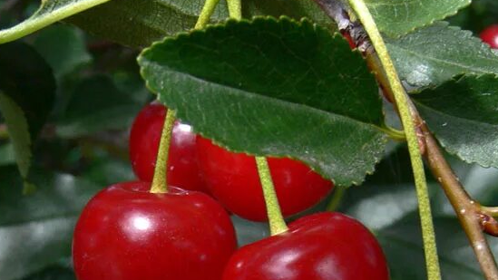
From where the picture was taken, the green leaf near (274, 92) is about 13.7 centimeters away.
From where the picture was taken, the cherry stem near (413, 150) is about 14.0 centimeters away.
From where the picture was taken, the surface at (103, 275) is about 15.1 centimeters away.
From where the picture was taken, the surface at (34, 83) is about 19.3 centimeters away.
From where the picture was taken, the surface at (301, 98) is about 13.9 centimeters away.
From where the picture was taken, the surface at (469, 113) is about 15.1 centimeters away.
